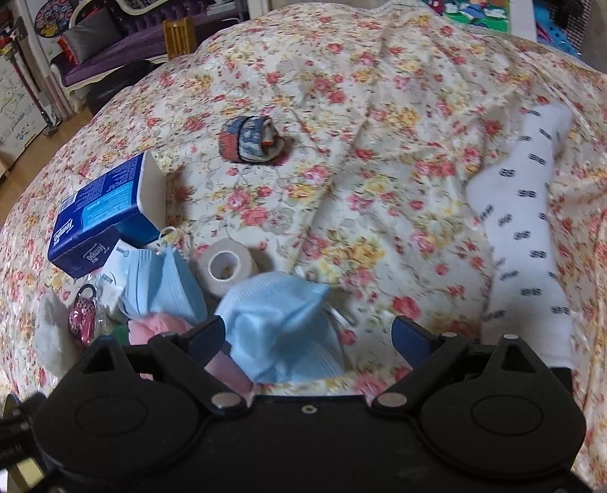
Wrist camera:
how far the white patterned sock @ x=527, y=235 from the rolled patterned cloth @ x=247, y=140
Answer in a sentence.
The estimated distance from the rolled patterned cloth @ x=247, y=140 to the white patterned sock @ x=527, y=235 is 28.7 cm.

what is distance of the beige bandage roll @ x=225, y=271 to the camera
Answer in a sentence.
From the lens, the beige bandage roll @ x=225, y=271 is about 22.3 cm away.

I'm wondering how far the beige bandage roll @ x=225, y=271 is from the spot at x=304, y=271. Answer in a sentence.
The direct distance between the spot at x=304, y=271 and the beige bandage roll @ x=225, y=271 works out to 6.5 cm.

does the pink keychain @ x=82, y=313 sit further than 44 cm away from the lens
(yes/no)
No.

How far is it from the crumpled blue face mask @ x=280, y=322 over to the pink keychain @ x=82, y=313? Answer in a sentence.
As the crow flies, the crumpled blue face mask @ x=280, y=322 to the pink keychain @ x=82, y=313 is 19.3 cm.

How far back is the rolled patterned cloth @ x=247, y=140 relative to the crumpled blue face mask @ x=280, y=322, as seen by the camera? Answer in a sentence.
The rolled patterned cloth @ x=247, y=140 sits deeper in the scene than the crumpled blue face mask @ x=280, y=322, by 9.9 cm.

